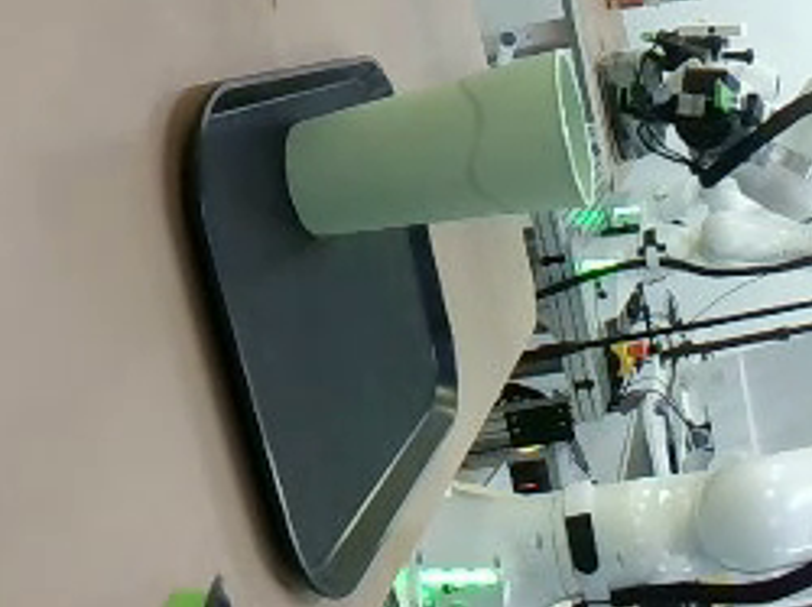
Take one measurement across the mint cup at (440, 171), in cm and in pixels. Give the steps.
True size ≈ 6.9 cm
Edge pixels: (430, 89), (446, 217)
Size in the image = √((446 - 430)² + (217 - 89)²) = 129 px
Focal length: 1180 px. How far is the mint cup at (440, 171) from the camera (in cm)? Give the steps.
Depth = focal length · true size / size in the image = 1180 · 6.9 / 129 = 63.1 cm
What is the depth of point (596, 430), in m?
2.923
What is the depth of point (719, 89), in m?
1.243
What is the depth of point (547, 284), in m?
2.539
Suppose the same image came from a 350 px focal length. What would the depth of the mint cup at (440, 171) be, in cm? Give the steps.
Depth = focal length · true size / size in the image = 350 · 6.9 / 129 = 18.7 cm
